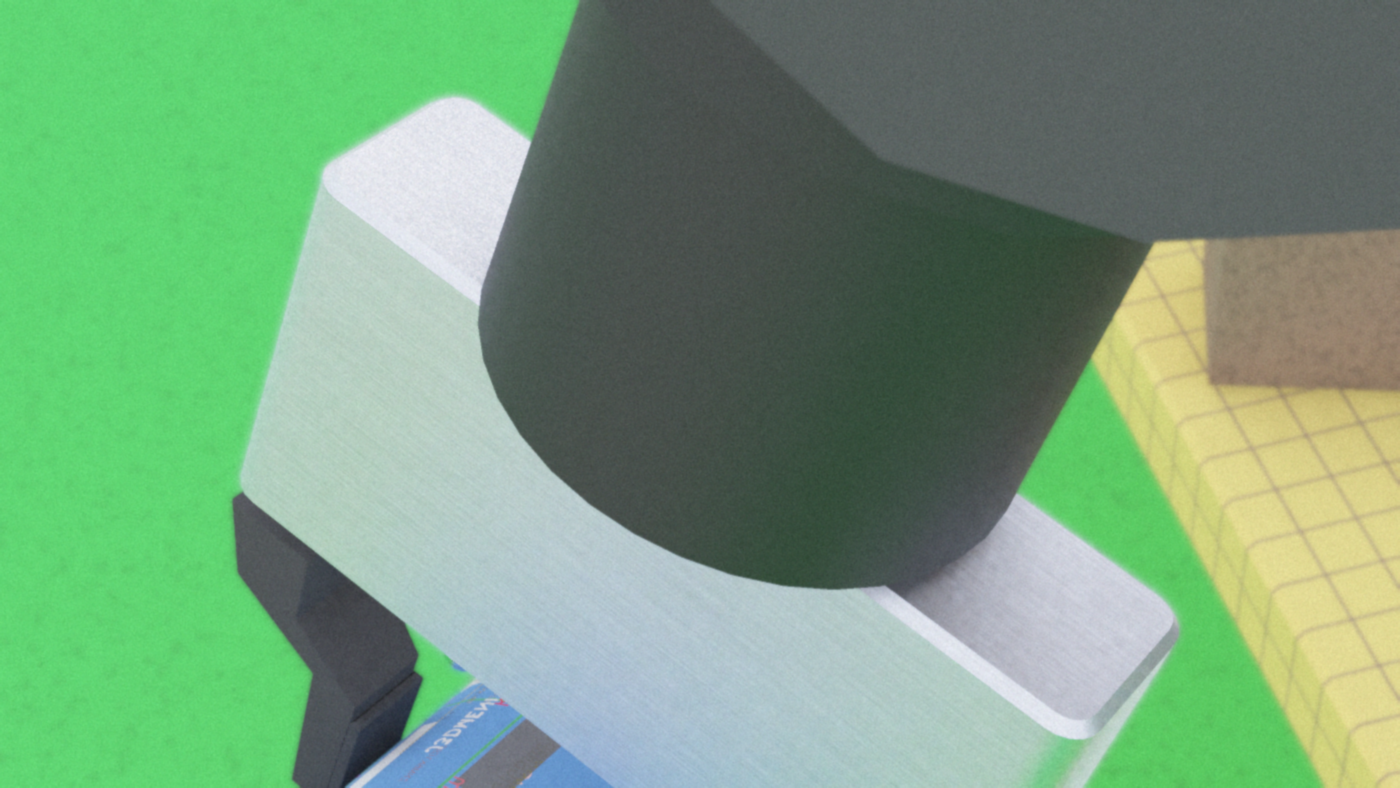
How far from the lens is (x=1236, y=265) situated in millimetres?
645

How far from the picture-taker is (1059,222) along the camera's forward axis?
25.3cm

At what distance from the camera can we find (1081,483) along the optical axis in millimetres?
1706

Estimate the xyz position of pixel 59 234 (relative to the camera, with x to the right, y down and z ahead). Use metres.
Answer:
(-0.437, -0.109, 1.913)

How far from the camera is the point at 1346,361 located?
2.175 feet

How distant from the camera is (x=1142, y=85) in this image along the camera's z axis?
0.219 meters

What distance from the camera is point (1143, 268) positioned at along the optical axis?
70.4cm

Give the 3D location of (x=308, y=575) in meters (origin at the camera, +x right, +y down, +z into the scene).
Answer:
(-0.052, 0.024, 0.371)

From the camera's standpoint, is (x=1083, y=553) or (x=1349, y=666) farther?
(x=1349, y=666)

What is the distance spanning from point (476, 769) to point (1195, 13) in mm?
192

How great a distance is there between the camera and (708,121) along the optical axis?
0.265 meters

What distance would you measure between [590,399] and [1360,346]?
1.326 ft

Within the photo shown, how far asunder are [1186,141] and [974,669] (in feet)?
0.313

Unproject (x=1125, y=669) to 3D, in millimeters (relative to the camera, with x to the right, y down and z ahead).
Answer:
(47, 30, 309)

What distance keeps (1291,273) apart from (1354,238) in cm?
1.7

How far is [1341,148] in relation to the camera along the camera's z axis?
0.736ft

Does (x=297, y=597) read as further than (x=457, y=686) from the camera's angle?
No

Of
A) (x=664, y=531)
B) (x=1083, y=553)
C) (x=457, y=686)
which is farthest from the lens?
(x=457, y=686)

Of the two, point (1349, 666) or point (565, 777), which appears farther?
point (1349, 666)

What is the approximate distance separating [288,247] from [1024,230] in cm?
167.1

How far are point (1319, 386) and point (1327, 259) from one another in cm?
4.1

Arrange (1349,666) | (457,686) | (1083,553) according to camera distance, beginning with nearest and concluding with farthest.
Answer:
(1083,553), (1349,666), (457,686)

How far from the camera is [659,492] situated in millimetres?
292
